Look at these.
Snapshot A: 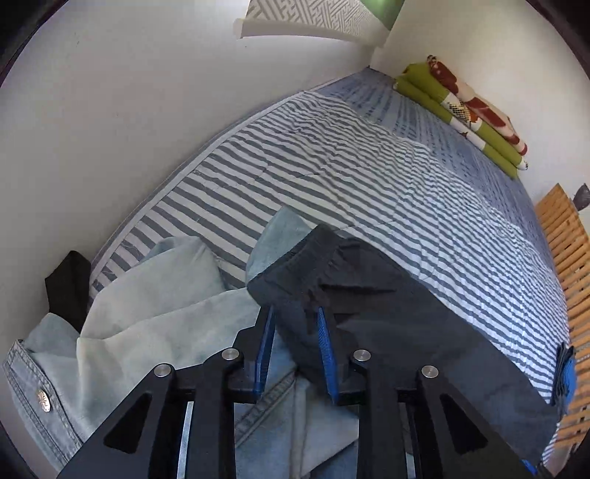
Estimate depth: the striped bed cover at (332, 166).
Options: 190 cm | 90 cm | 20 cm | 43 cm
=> 43 cm
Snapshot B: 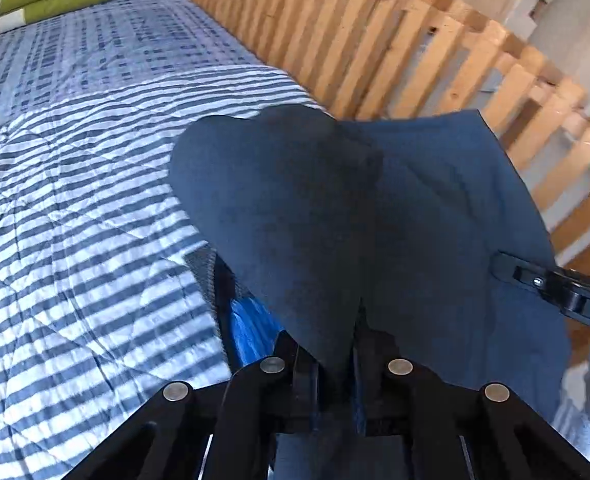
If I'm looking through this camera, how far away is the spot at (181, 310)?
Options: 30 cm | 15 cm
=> 30 cm
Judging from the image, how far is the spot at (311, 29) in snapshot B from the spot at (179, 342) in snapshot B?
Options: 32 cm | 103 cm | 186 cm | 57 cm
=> 57 cm
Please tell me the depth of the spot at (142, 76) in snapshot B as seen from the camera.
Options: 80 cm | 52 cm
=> 52 cm
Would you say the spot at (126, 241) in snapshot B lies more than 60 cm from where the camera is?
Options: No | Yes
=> No
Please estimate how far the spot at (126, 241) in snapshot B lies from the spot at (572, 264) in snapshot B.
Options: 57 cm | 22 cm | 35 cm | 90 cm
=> 57 cm
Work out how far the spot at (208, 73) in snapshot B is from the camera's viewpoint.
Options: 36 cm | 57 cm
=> 57 cm
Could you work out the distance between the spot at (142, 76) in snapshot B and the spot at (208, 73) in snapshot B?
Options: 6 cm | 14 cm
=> 14 cm
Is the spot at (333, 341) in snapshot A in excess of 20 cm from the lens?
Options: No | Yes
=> No
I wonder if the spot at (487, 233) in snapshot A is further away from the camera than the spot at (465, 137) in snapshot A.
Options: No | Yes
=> No
